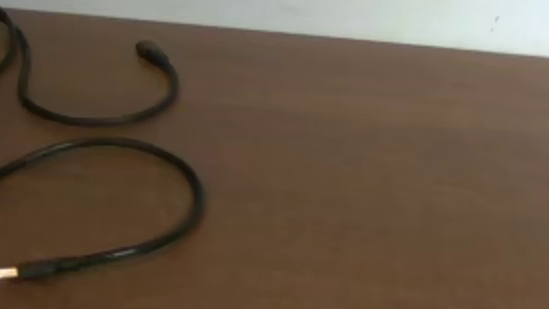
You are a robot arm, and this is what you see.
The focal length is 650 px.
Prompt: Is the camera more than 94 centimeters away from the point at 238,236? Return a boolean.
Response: False

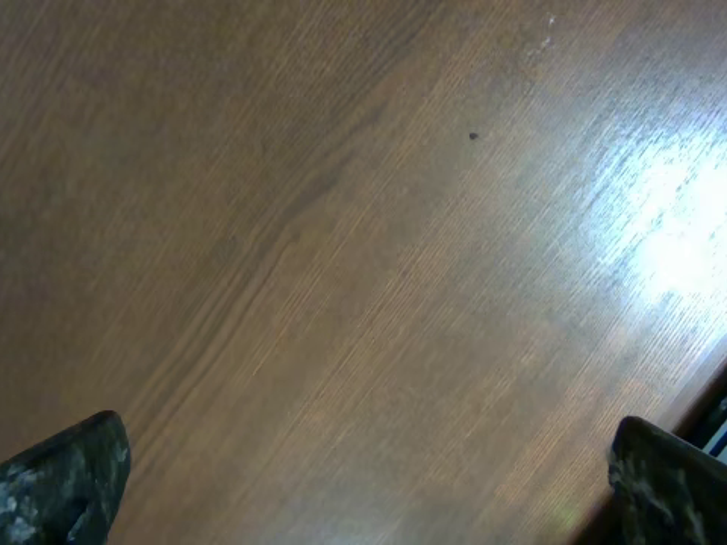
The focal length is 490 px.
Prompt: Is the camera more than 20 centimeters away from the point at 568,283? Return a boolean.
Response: True

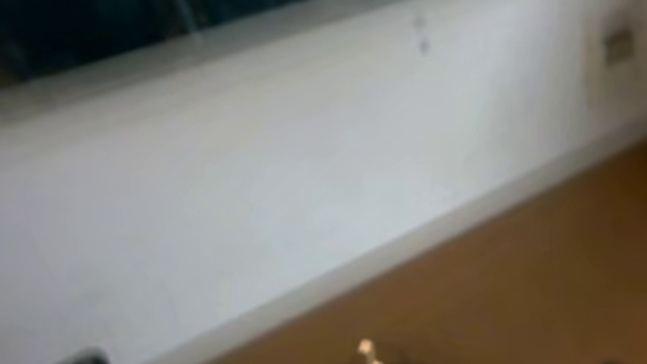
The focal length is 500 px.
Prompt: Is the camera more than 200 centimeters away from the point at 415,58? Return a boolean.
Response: False

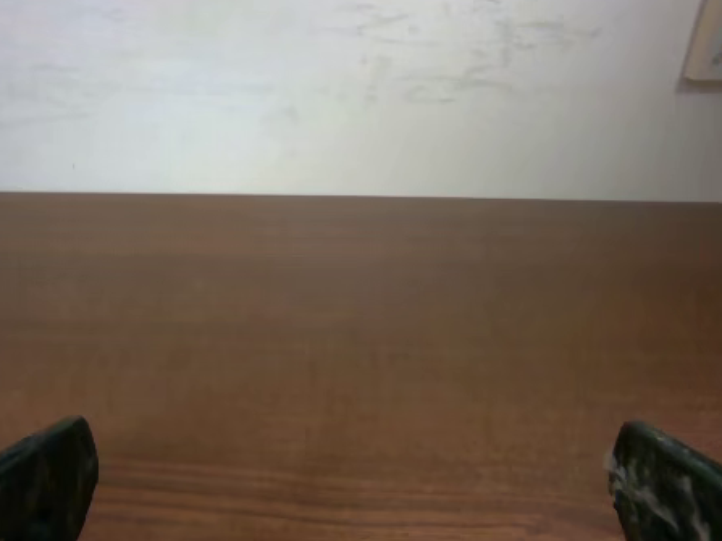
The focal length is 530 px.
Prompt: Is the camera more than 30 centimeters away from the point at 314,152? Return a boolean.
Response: True

